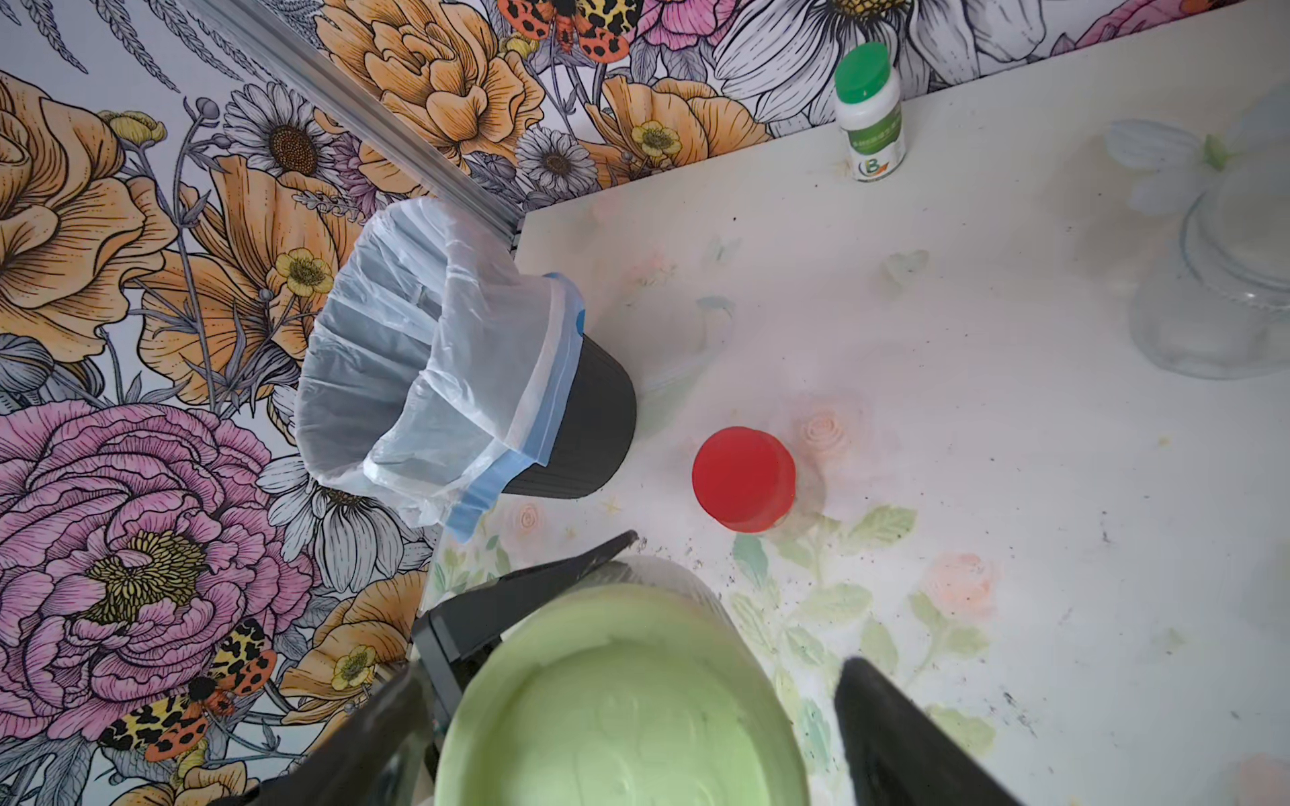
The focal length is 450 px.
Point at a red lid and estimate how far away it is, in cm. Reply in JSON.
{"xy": [746, 471], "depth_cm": 31.5}
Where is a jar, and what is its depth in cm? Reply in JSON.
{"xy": [867, 82], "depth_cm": 36.3}
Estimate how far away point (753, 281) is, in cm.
49.6
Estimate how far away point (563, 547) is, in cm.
55.5
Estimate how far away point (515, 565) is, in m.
0.593
